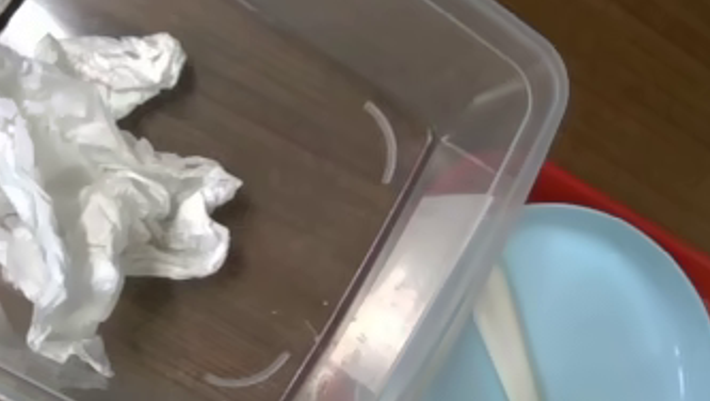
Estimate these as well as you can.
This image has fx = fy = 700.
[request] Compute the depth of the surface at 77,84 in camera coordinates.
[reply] 10.1 inches
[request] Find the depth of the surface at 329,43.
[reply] 12.3 inches
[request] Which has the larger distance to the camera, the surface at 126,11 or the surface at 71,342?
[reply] the surface at 126,11
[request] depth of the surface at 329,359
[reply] 11.9 inches
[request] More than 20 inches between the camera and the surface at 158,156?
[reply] no
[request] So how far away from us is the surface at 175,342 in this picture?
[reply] 11.6 inches
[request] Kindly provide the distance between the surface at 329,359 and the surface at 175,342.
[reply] 2.7 inches
